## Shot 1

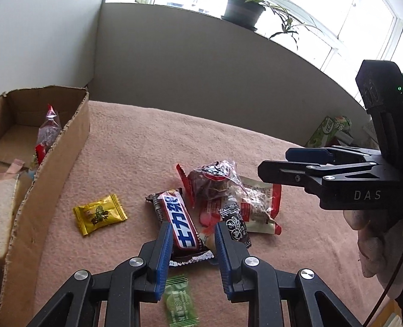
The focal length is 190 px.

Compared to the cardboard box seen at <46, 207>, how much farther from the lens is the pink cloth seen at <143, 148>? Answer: 112 mm farther.
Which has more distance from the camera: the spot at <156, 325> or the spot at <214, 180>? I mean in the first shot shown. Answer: The spot at <214, 180>, I'd say.
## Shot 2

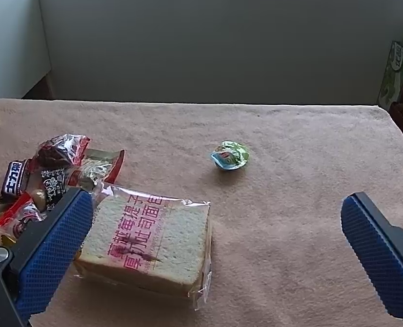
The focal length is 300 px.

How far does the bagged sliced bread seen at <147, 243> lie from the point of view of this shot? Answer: The camera is 231 mm from the bagged sliced bread seen at <147, 243>.
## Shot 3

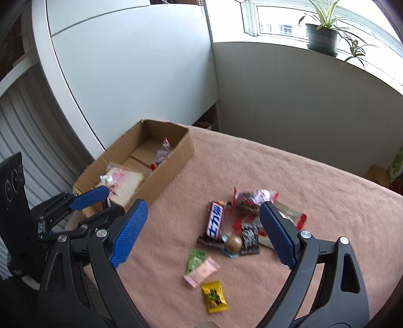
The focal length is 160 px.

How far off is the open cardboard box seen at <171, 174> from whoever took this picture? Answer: Close to 294 mm.
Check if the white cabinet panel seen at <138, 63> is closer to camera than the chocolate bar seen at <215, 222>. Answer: No.
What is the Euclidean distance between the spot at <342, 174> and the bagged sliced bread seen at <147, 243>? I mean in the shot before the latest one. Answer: ~234 mm
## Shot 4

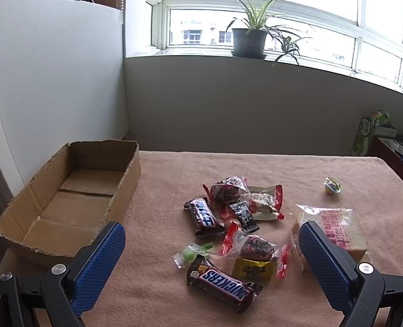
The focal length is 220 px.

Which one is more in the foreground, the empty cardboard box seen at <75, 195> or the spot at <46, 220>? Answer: The spot at <46, 220> is the nearer one.
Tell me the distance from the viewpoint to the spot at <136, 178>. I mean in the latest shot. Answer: 367 mm.
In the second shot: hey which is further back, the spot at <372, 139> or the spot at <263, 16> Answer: Farther: the spot at <263, 16>
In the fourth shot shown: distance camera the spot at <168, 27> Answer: The depth is 1295 mm.
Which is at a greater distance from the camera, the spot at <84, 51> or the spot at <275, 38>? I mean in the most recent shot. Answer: Probably the spot at <275, 38>.
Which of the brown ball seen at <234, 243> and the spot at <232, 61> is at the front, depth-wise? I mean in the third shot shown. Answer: The brown ball seen at <234, 243>.
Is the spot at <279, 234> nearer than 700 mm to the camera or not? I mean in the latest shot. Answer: Yes.
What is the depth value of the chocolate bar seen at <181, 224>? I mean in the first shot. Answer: The camera is 152 mm from the chocolate bar seen at <181, 224>.
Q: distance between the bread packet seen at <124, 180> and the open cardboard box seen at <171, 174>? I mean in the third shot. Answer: About 93 mm apart.
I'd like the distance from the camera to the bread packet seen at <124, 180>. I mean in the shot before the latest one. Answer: Looks like 270 mm.
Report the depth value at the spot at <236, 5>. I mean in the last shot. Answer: I'd say 1197 mm.
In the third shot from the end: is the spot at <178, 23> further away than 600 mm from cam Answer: Yes.
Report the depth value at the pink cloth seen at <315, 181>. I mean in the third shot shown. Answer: Close to 241 mm.
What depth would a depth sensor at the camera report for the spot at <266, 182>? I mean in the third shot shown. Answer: That's 265 mm.
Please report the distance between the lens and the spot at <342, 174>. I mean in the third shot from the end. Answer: Looks like 329 mm.
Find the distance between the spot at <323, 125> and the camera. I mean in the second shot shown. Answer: Depth: 406 mm.
